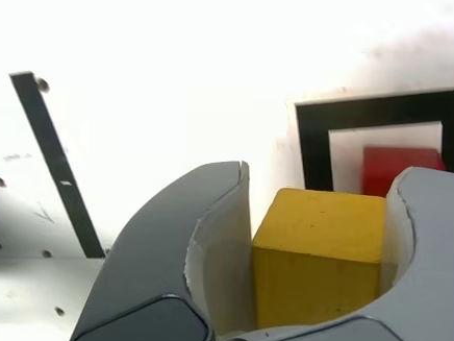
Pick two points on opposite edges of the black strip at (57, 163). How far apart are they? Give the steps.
Physical size: about 14.8 cm
Endpoints: (21, 73), (94, 257)
Size in pixels = sqrt((94 - 21)^2 + (257 - 73)^2) = 198 px
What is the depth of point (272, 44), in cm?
22.4
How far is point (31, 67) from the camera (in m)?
0.27
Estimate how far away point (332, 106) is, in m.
0.23
